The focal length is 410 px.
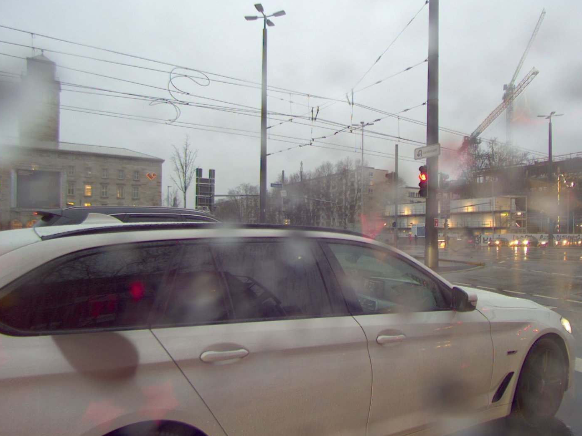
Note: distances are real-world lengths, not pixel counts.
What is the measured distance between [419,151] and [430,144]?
0.47m

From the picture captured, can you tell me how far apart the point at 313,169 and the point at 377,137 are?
8.58m

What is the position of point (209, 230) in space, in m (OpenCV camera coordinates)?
(-0.42, 0.06, 2.13)

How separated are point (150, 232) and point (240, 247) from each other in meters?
0.47

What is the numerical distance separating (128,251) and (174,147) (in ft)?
68.4

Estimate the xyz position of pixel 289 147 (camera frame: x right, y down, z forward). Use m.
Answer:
(-0.07, -3.80, 23.15)

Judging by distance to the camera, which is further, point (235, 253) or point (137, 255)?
point (235, 253)

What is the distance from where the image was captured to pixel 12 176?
46844 millimetres

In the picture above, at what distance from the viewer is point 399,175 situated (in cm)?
1515

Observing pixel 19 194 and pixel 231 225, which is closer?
pixel 231 225

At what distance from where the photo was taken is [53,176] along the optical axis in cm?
4854

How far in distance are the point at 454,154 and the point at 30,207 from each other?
48.4 metres

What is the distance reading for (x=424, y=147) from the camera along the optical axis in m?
14.7

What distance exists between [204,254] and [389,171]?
1386cm

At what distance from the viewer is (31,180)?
47595 millimetres

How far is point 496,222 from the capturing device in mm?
74073

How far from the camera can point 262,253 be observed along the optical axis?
227 centimetres

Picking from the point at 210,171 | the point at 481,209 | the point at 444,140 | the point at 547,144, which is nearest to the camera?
the point at 444,140

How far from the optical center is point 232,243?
2.18 metres

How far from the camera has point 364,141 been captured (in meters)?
15.1

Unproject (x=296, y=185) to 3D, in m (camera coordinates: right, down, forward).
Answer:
(0.30, -1.78, 23.58)

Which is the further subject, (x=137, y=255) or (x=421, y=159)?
(x=421, y=159)

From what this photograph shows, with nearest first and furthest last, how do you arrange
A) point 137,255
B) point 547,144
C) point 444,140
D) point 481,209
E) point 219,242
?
point 137,255 → point 219,242 → point 444,140 → point 547,144 → point 481,209
